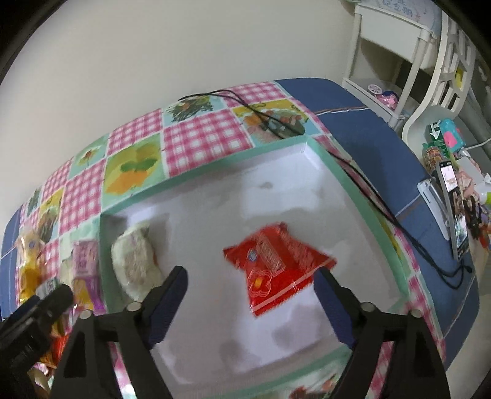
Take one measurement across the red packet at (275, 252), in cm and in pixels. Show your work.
Real size ≈ 5.7 cm
Edges: (261, 227), (297, 292)
Size in the image = √((297 - 261)² + (292 - 227)²) = 74 px
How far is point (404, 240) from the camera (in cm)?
18.1
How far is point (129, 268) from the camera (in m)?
0.161
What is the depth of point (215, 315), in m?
0.159
